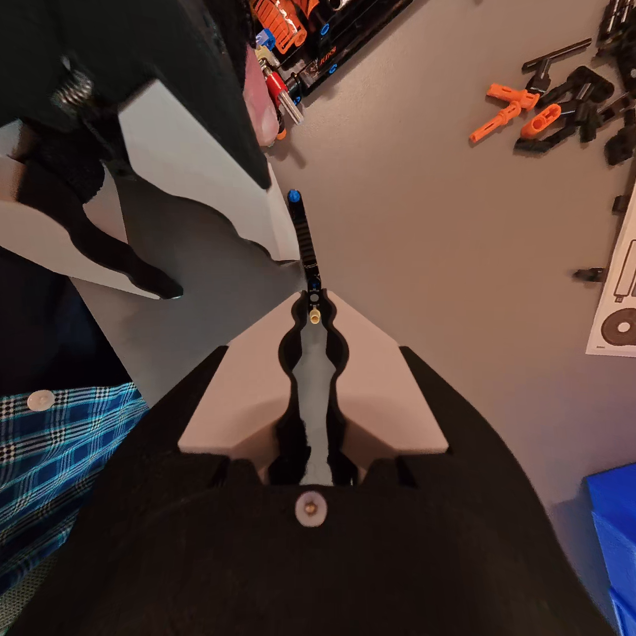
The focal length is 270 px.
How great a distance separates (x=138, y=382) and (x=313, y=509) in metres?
0.18

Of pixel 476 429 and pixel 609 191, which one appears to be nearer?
pixel 476 429

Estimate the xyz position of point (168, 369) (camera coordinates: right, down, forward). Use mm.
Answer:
(-100, 35, 182)

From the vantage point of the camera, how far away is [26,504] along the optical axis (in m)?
0.15

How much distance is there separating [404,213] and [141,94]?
13.5cm

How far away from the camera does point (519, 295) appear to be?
0.551ft

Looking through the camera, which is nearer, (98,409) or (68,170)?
(68,170)

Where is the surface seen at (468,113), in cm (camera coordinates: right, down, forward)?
(8.1, -11.0, 15.0)

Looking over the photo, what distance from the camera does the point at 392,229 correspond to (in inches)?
6.40

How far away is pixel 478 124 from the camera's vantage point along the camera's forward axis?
0.15 metres

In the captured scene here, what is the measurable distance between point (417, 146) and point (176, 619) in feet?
0.64

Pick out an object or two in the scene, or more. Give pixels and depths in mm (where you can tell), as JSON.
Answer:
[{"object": "grey table", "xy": [430, 239], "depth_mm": 163}, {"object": "tan pin", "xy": [315, 315]}, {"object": "blue box", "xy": [617, 540], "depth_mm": 153}, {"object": "printed sheet", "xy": [621, 303], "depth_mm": 165}, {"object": "thin black beam", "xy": [304, 236]}]

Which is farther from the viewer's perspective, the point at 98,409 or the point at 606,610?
the point at 606,610

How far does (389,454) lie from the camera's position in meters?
0.06

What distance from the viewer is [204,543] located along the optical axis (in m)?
0.04

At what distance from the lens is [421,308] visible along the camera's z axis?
171mm

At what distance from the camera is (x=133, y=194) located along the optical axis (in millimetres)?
162

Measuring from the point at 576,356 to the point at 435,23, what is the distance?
0.674 ft
